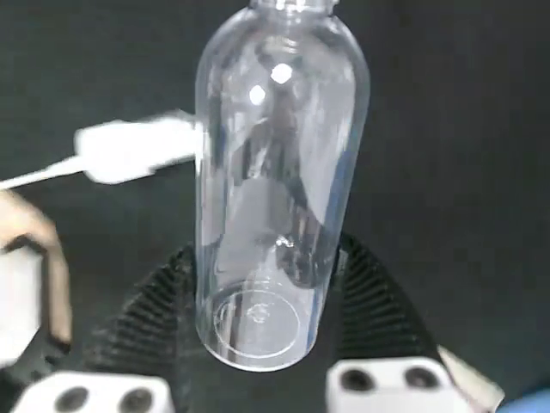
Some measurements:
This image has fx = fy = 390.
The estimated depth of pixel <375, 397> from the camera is 74 mm.
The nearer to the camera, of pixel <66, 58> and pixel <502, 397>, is pixel <66, 58>.
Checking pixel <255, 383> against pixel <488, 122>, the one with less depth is pixel <488, 122>.
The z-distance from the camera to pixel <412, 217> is 202 mm.
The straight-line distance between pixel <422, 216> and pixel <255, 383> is 146 mm.
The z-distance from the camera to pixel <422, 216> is 202 mm.
